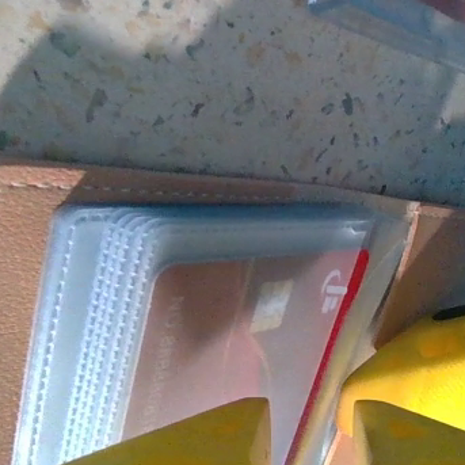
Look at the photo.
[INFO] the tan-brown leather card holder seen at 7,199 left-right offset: left: 0.040 m
